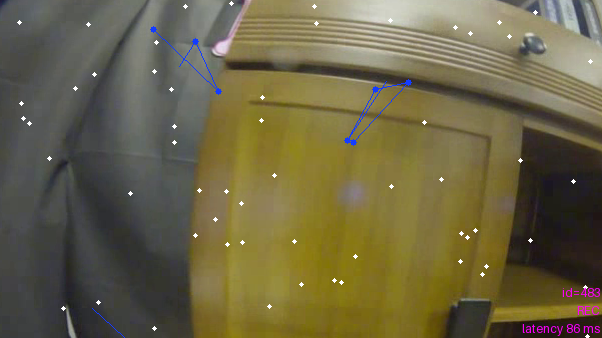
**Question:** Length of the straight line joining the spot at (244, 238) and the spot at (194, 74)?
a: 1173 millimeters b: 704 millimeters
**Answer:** b

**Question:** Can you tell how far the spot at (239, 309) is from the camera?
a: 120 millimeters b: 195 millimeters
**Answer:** b

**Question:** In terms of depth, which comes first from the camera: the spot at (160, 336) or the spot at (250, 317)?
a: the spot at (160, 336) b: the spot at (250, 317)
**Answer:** b

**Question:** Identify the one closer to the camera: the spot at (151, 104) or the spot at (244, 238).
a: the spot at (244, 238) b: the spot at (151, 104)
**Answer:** a

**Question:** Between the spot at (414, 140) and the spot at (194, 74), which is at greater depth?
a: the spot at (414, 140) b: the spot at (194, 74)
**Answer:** b

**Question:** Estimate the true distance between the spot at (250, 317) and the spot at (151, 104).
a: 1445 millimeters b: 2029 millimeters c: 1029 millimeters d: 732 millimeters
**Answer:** d

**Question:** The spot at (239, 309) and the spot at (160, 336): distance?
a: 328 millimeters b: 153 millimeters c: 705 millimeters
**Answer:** c

